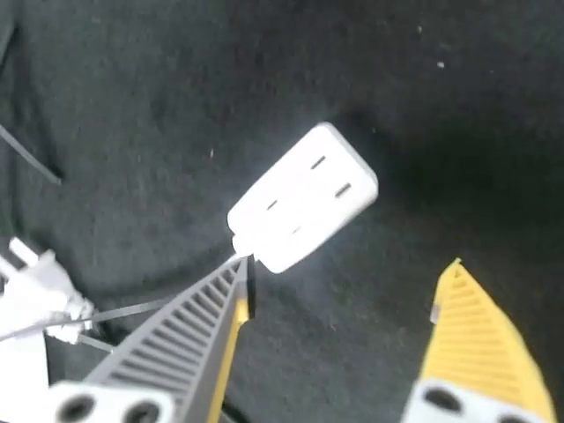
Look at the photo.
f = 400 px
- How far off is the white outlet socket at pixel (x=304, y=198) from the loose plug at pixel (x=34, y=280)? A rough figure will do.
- approximately 13 cm
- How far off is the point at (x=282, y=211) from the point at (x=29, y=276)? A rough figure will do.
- approximately 12 cm
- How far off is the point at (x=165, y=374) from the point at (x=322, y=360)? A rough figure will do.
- approximately 10 cm
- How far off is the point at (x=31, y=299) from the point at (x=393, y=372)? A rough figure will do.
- approximately 16 cm
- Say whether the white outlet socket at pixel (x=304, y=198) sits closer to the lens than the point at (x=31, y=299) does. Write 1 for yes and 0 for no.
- 1
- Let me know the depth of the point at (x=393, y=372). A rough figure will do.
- approximately 16 cm
